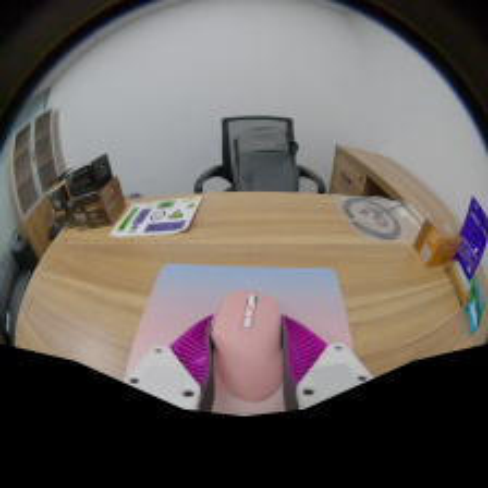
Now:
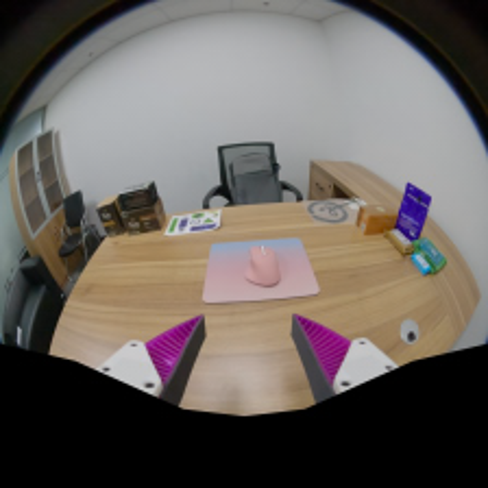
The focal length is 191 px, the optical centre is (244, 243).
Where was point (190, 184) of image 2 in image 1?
[190, 162]
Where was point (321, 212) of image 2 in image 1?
[364, 217]
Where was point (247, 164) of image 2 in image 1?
[257, 140]
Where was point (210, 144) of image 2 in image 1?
[216, 118]
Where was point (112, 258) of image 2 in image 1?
[54, 263]
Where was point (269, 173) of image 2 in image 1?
[284, 153]
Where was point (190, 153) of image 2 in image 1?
[192, 127]
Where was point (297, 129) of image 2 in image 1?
[320, 109]
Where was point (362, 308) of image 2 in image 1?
hidden
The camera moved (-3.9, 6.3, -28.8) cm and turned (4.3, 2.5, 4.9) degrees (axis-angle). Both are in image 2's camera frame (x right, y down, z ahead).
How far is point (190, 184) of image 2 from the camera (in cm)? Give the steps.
Match in image 1: (190, 162)
Lens distortion: too large to triangulate
Depth ≈ 179.7 cm
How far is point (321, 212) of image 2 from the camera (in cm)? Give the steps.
Match in image 1: (364, 217)
Lens distortion: too large to triangulate
Depth ≈ 67.3 cm
